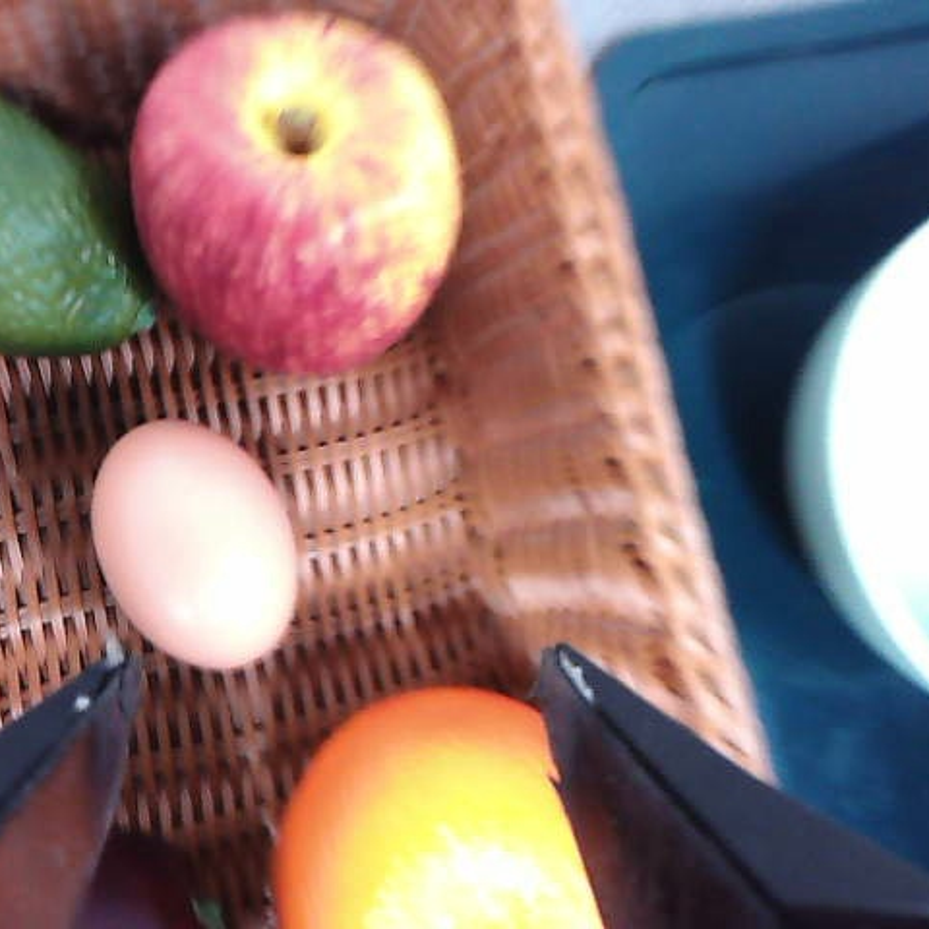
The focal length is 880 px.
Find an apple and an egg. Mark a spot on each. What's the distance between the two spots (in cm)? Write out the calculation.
Apple: pixel (295, 175), depth: about 16.6 cm
Egg: pixel (192, 531), depth: about 18.9 cm
Gap in the image plane: about 7.3 cm
Depth gap = 18.9 - 16.6 = 2.3 cm
Total distance = sqrt(gap in the image plane^2 + depth gap^2) = sqrt(7.3^2 + 2.3^2) = 7.7 cm
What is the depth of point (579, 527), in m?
0.202
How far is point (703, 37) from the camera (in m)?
0.256
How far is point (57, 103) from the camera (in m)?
0.221
